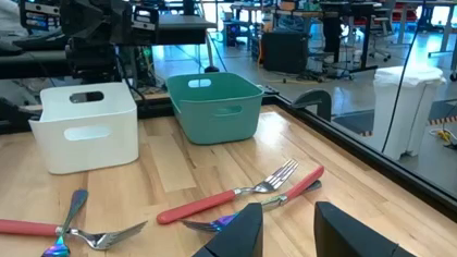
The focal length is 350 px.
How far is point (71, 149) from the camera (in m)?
0.48
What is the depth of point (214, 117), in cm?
56.2
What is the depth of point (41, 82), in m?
1.10
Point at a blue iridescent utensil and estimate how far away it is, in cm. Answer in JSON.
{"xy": [57, 252], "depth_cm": 32.1}
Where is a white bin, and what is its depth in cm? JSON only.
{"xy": [85, 131], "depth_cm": 47.6}
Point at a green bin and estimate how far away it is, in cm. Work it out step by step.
Position in the image: (211, 102)
Edge pixels: (175, 111), (260, 104)
Size in pixels = √((260 - 175)² + (111 - 104)²) = 85 px
Physical size ≈ 13.9 cm
Depth = focal length · physical size / size in pixels = 350 · 13.9 / 85 = 57.2 cm
